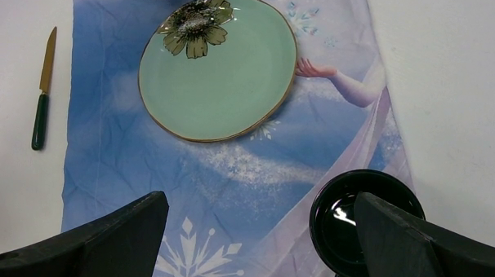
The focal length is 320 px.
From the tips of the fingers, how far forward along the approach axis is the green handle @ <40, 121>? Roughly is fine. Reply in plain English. Approximately 9 inches.
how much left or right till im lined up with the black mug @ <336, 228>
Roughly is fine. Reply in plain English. 3 inches to the right or so.
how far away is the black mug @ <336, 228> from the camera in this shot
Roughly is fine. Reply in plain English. 12 inches or so.
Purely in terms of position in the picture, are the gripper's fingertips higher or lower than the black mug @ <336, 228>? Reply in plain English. The gripper's fingertips are higher in the picture.
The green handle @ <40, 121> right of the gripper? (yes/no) no
